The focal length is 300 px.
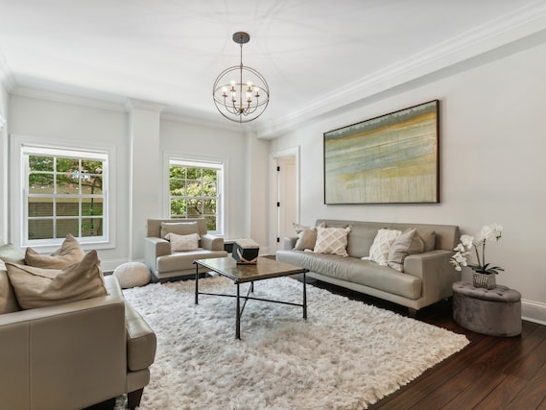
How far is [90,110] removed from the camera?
4.66 metres

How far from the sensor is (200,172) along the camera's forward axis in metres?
5.87

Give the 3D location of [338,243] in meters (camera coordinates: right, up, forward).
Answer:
(0.90, -0.53, 4.10)

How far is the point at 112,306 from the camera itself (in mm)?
1429

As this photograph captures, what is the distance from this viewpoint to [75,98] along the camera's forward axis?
14.6 feet

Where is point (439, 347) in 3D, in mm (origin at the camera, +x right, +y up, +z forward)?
(1257, -1071, 2261)

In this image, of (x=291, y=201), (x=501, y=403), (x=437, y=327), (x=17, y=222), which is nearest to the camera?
(x=501, y=403)

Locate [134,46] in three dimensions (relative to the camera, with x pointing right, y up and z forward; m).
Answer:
(-1.46, 1.68, 3.09)

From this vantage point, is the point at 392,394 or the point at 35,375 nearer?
the point at 35,375

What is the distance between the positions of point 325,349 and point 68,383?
5.27 feet

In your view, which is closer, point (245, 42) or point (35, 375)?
point (35, 375)

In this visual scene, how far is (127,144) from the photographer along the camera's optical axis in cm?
498

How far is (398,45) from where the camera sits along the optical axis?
3.14 m

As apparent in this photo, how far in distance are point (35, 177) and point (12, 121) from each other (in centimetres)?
82

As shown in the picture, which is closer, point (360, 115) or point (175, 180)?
point (360, 115)

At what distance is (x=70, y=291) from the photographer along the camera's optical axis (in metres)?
1.46

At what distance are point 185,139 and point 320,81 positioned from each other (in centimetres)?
281

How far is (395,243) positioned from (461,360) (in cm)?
134

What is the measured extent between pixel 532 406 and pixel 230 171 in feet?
17.5

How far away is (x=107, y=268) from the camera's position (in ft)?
15.6

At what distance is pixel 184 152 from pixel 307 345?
170 inches

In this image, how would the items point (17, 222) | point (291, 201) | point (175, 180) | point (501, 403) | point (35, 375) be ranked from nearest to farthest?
point (35, 375) → point (501, 403) → point (17, 222) → point (175, 180) → point (291, 201)

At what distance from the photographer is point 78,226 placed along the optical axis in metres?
4.65
